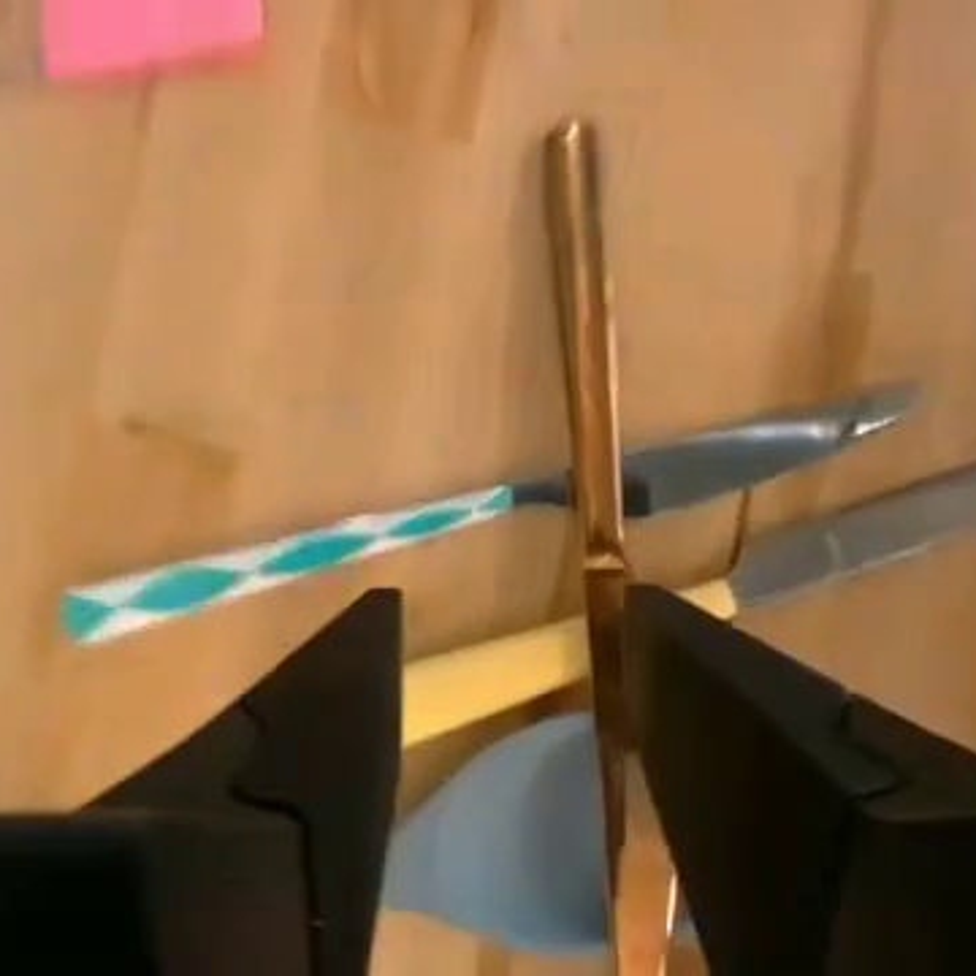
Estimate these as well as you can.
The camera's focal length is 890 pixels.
Looking through the camera, the teal-patterned knife near (x=294, y=559) is about 9 inches away.
The gap from the gripper tips to the thin copper-coloured utensil near (x=578, y=380) is around 5 inches.
The sideways correction needed to align the end effector with the teal-patterned knife near (x=294, y=559) is 2 inches left.
